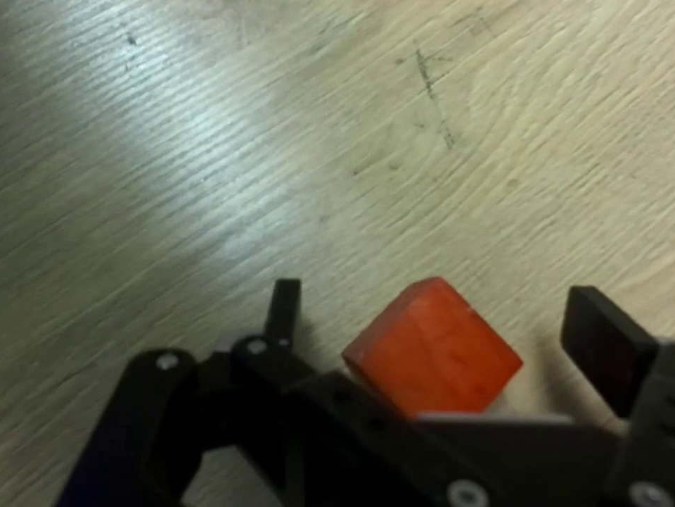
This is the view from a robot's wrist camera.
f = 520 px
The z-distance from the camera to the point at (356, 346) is 19 centimeters.
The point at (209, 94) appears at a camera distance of 21 centimeters.
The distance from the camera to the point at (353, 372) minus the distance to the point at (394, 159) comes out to -3 centimeters.
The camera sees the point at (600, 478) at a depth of 8 centimeters.
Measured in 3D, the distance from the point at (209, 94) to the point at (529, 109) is 14 centimeters.
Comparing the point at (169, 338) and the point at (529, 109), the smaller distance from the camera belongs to the point at (169, 338).
